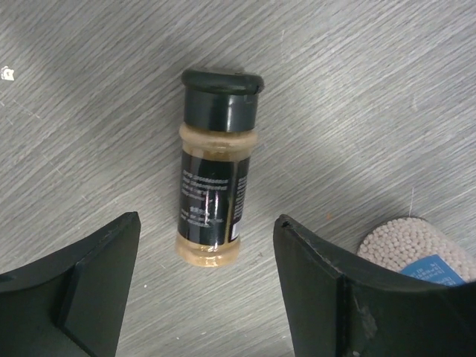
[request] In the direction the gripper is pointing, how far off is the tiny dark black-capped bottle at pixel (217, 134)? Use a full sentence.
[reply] The approach-axis offset between the TCP and the tiny dark black-capped bottle at pixel (217, 134) is 0.037 m.
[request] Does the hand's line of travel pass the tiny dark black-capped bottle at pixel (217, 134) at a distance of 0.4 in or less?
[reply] no
